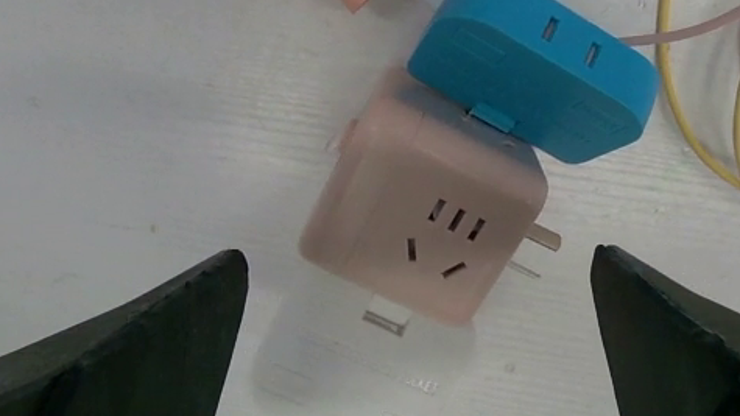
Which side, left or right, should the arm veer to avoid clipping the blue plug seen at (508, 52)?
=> left
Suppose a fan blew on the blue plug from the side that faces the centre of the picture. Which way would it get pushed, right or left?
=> right
